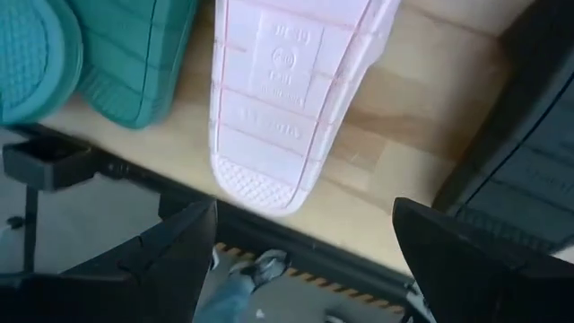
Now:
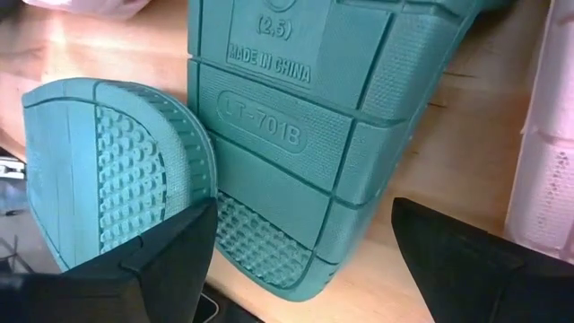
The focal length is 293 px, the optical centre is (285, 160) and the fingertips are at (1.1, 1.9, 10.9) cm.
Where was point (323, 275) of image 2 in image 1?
[148, 108]
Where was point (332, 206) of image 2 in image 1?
[147, 69]
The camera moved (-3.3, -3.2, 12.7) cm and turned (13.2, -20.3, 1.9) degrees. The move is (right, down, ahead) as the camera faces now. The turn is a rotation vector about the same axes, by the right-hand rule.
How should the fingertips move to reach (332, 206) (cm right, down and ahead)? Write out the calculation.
Same point in image 1: (147, 69)
Lens distortion: small
With the camera's turn undone = (147, 69) rotated by (-13.2, 20.3, -1.9) degrees = (262, 147)
Shift in x = 262 - 332 = -70 px
Pixels from centre = 262 - 285 = -23 px
Depth = (focal length * move right - pixels from centre * move ahead) / shift = (293 * (-3.3) - (-23) * 12.7) / (-70) = (-966.9 - (-292.1)) / (-70) = -674.8 / (-70) = 9.6 cm
Right of the camera = (x - centre x) * depth / focal length = (332 - 285) * 9.6 / 293 = 1.5 cm
Down from the camera = (y - centre y) * depth / focal length = (206 - 160) * 9.6 / 293 = 1.5 cm
From the fingertips = (right, down, depth) - fingertips = (1.5, 1.5, 9.6) - (1.1, 1.9, 10.9) = (0.4, -0.4, -1.3) cm
Between the fingers? yes
